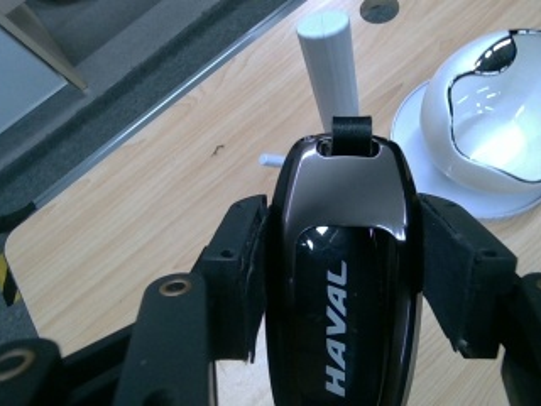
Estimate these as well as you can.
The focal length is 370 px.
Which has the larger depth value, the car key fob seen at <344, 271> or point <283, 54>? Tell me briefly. point <283, 54>
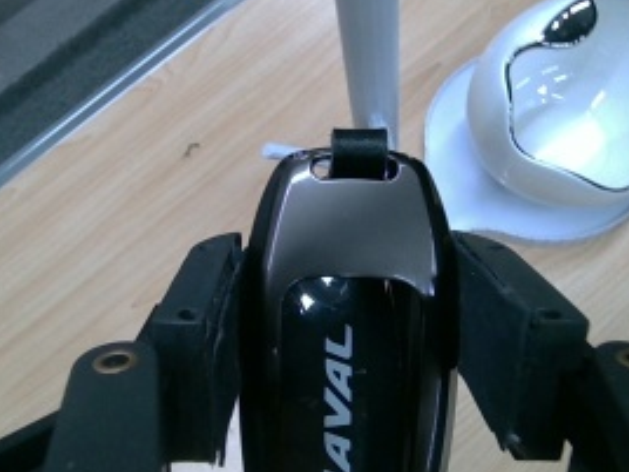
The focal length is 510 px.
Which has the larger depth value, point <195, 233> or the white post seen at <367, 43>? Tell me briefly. point <195, 233>
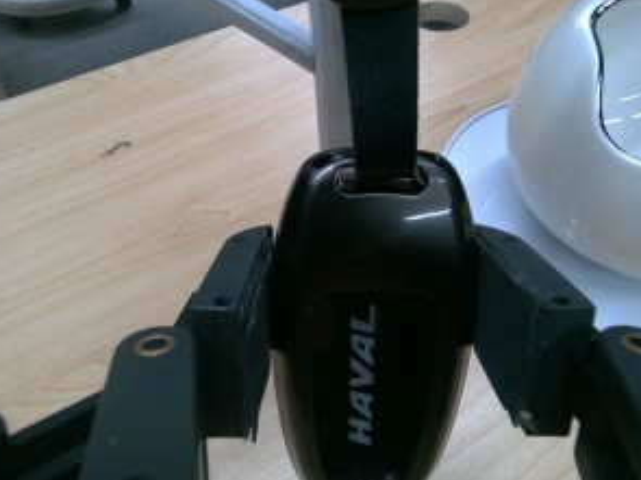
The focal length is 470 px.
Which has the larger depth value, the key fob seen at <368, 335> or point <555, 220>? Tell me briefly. point <555, 220>
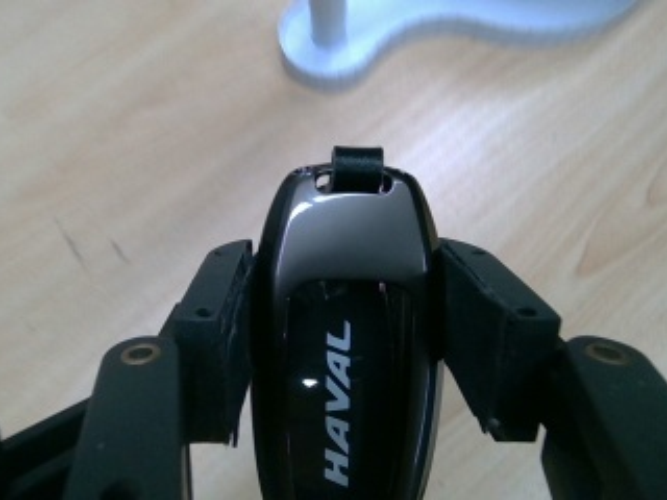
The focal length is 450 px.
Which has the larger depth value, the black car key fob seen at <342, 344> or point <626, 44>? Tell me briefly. point <626, 44>
